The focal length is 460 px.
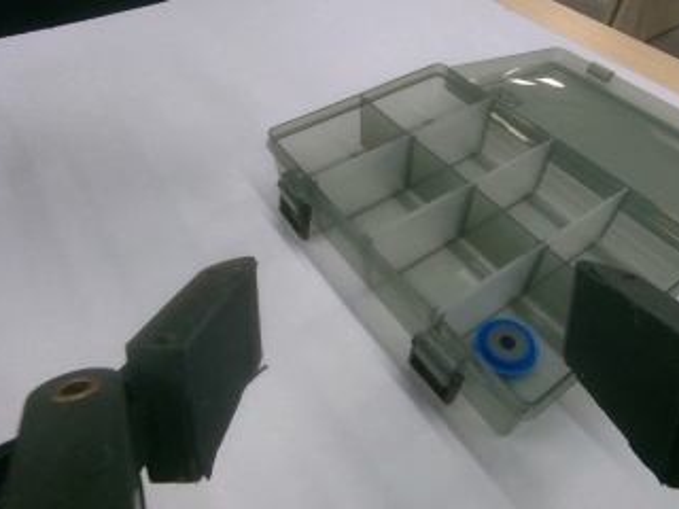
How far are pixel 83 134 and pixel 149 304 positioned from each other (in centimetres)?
16.1

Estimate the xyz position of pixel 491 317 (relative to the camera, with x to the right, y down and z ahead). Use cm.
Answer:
(7.6, 3.1, 22.5)

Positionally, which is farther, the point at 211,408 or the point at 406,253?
the point at 406,253

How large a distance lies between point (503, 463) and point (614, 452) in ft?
0.157

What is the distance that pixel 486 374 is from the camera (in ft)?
0.543

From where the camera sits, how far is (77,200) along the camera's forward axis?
28.9cm

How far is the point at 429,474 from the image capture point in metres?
0.184

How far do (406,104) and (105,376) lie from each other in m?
0.275

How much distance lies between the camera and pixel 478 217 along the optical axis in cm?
23.6

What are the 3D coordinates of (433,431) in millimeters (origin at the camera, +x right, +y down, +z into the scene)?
(41, 76, 194)

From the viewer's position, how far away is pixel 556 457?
0.185 m

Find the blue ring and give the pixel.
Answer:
(508,346)

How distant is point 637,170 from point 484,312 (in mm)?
167

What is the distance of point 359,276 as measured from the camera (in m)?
0.243

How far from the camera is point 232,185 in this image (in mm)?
293

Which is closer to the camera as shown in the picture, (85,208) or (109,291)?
(109,291)

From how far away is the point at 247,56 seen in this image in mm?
391

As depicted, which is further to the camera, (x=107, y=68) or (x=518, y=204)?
(x=107, y=68)
